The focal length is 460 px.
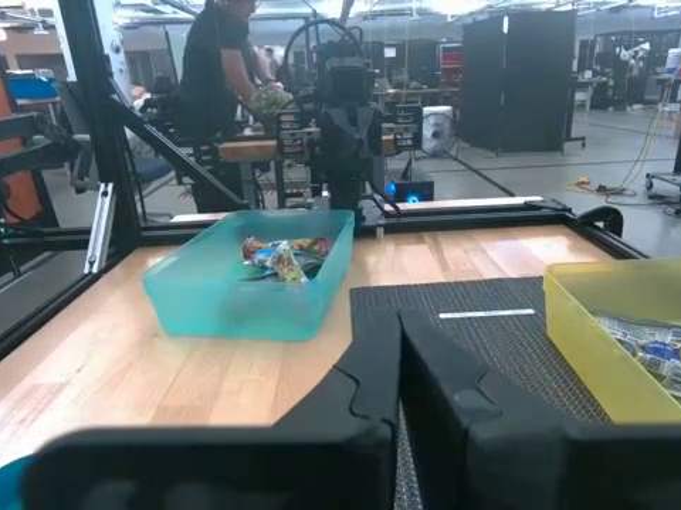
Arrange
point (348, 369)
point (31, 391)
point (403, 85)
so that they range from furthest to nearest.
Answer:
point (403, 85) → point (31, 391) → point (348, 369)

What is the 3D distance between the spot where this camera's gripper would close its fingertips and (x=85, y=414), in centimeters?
37.0

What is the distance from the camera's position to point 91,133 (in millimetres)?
701

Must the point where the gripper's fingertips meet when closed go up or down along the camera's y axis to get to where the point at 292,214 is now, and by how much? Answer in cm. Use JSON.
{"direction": "up", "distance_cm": 7.8}

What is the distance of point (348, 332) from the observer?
0.472 metres

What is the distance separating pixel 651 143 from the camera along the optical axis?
15.541ft

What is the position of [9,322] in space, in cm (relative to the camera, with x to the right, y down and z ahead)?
(-38.0, 7.8, 54.0)

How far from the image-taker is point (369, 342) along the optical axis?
0.267 ft

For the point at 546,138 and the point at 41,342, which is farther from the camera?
the point at 546,138

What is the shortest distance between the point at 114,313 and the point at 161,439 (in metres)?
0.577

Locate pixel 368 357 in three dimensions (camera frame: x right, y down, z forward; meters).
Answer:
(0.005, 0.017, 0.075)

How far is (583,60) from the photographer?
501.8 cm

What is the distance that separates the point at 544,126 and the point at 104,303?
5813 millimetres

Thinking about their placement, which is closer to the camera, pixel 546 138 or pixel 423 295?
pixel 423 295

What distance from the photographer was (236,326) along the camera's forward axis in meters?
0.469

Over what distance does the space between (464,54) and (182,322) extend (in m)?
5.834

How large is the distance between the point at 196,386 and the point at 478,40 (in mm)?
5939

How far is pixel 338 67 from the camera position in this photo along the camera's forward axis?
571 millimetres

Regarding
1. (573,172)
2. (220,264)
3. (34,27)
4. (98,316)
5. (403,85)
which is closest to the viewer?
(98,316)

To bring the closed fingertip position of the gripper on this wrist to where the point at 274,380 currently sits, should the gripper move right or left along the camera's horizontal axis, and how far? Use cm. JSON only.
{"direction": "left", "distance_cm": 7.3}

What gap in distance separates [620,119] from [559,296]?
20.146 feet

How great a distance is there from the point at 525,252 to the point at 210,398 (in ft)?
1.532

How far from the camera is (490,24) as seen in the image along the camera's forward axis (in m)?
5.292

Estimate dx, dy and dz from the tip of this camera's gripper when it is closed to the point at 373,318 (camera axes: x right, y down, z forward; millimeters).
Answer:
(21, 50, 384)

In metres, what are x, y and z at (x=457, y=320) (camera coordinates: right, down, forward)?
(0.123, 0.069, 0.475)

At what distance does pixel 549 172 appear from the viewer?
15.416 feet

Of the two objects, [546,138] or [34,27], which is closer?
[34,27]
